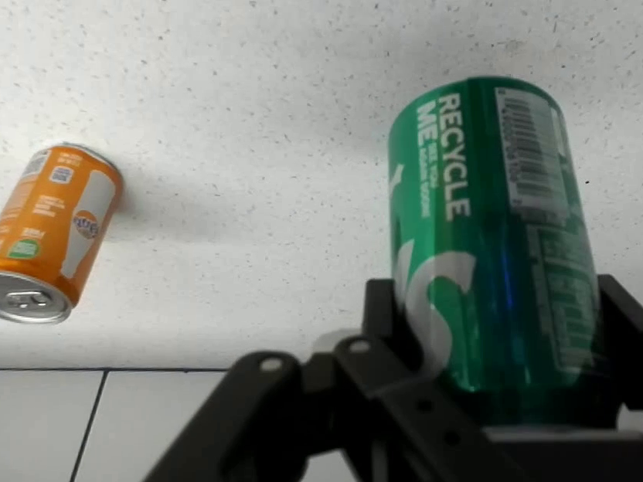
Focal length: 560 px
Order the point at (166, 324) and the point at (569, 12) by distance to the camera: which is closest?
point at (569, 12)
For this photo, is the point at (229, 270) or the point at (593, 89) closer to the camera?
point at (593, 89)
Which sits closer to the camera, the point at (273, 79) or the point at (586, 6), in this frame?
point at (586, 6)
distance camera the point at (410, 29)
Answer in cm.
30.9
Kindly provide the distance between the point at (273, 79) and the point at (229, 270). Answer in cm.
19.5
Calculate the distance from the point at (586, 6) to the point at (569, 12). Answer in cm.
0.9
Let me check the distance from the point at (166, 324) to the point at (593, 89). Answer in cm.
42.0
